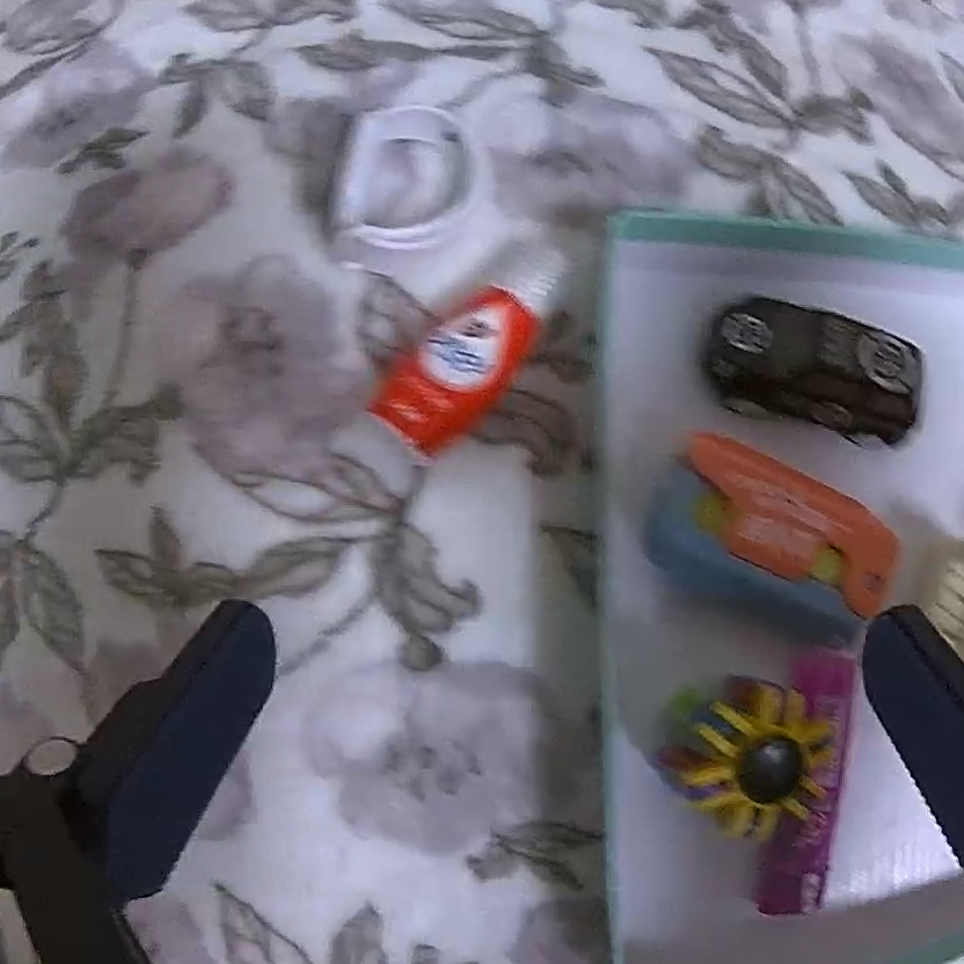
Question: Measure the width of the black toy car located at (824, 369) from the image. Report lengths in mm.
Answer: The estimated width of the black toy car located at (824, 369) is 32 millimeters.

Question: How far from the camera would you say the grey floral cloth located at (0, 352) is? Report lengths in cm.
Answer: The grey floral cloth located at (0, 352) has a depth from the camera of 19.4 centimeters.

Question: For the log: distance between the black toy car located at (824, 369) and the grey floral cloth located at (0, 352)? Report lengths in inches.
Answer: Measured point to point, the black toy car located at (824, 369) and the grey floral cloth located at (0, 352) are 10.7 inches apart.

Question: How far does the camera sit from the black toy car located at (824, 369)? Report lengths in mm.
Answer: Measured from the camera, the black toy car located at (824, 369) is 192 millimeters away.

